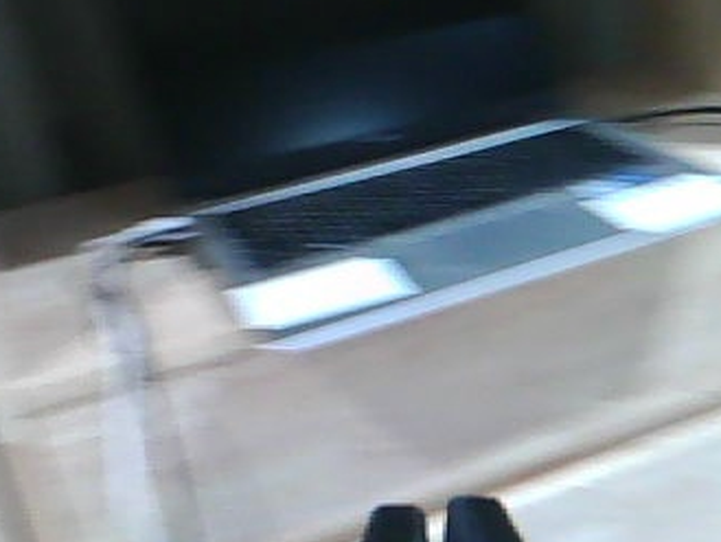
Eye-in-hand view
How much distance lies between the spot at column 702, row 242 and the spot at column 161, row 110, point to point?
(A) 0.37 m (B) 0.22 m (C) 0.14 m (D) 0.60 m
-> A
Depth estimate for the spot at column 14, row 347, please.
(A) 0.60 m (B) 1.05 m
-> A
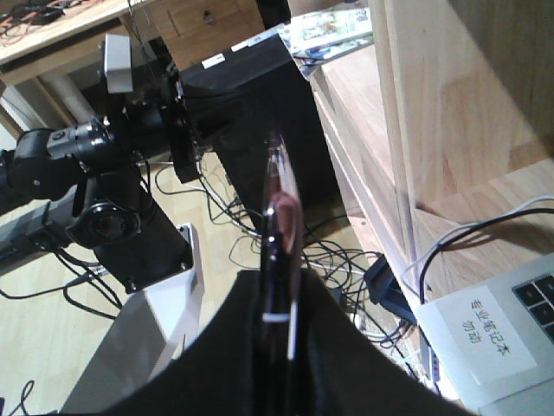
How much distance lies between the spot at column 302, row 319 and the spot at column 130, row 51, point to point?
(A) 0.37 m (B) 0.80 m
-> A
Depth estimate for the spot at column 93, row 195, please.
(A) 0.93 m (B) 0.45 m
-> B
